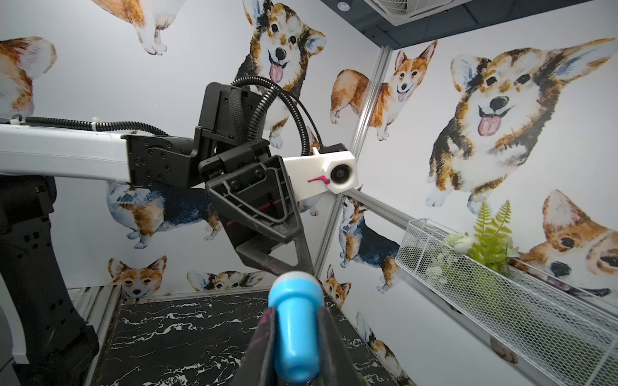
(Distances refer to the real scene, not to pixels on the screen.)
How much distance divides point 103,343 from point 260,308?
0.401 m

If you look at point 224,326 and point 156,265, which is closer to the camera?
point 224,326

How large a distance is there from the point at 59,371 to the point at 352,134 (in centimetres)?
89.8

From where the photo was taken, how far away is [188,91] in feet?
1.888

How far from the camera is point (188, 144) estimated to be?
25.5 centimetres

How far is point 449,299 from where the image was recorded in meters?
0.458

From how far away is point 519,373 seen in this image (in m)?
0.447

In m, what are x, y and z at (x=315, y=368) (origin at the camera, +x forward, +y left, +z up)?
(0.074, -0.005, -0.055)

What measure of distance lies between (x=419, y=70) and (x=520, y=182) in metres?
0.422

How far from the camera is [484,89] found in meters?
0.544

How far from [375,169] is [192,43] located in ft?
2.167

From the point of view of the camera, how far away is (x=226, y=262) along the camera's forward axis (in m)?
0.794

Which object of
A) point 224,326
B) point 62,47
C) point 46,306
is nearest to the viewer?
point 46,306

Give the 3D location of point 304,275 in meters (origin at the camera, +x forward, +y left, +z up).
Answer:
(0.099, -0.002, -0.034)

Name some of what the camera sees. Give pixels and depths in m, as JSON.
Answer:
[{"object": "blue stamp", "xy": [295, 330], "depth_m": 0.078}]

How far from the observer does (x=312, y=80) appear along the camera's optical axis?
0.708 m

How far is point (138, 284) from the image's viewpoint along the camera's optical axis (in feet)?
2.262
